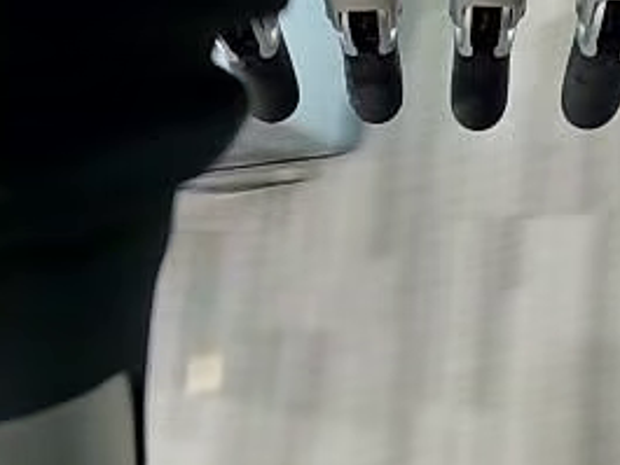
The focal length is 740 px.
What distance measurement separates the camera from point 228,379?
43.85 inches

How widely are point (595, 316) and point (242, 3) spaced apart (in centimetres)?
72.5

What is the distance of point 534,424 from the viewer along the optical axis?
0.745 metres

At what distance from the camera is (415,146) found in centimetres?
95.6

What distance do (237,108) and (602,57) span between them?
0.341ft

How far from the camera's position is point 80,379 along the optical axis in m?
0.074

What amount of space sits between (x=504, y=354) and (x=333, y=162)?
0.399 metres

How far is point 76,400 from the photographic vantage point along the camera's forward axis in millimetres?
75

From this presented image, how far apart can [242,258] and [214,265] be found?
64mm

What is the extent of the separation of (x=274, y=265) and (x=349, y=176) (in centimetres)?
17.8

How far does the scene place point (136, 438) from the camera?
86 millimetres

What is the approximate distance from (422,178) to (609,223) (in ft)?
0.881

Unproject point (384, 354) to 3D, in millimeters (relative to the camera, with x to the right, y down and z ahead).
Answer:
(92, 153, 915)

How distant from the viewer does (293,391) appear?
39.81 inches

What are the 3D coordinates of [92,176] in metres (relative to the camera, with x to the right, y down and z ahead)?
(-0.018, -0.004, 0.065)

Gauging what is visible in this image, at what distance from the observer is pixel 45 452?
0.075 m

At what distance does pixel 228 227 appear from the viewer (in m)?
1.197

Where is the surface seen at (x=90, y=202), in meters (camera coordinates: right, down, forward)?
(-0.018, -0.002, 0.066)
